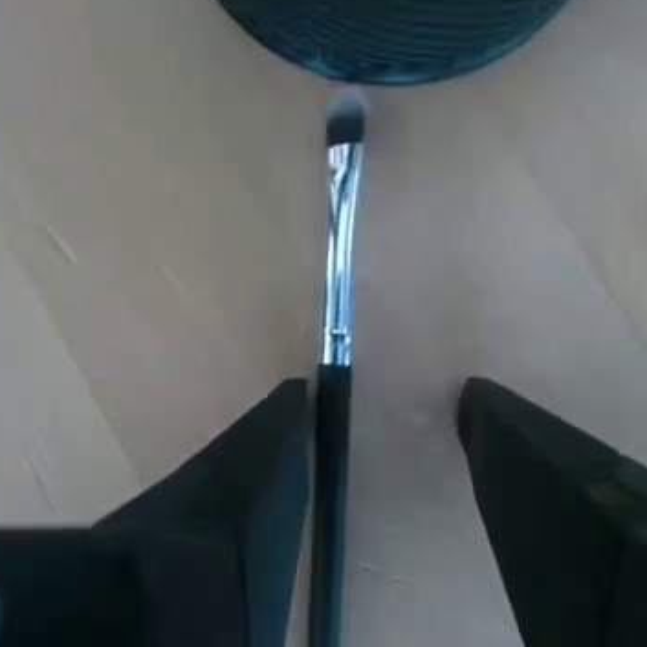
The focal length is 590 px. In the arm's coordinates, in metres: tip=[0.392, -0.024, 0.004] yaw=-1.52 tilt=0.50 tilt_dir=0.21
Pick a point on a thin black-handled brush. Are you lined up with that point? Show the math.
Thin black-handled brush: pixel (339, 263)
Spot straight below the gripper: (380, 414)
Gap right in the picture ≈ -0.007 m
Gap up in the picture ≈ 0.027 m
Picture right, in the arm's axes = (cos(yaw), sin(yaw)) = (cos(-1.52), sin(-1.52)) = (0.051, -0.999)
Picture up, in the arm's axes = (-sin(yaw), cos(yaw)) = (0.999, 0.051)
Move = gap right × picture right + gap up × picture up = -0.007 × (0.051, -0.999) + 0.027 × (0.999, 0.051) = (0.027, 0.008) m
New position = tip + move = (0.392, -0.024) + (0.027, 0.008) = (0.419, -0.016) m
Length of the move = √(0.027² + 0.008²) = 0.028 m
Lined up (within 0.02 m)? 0.028 ≥ 0.02, so no
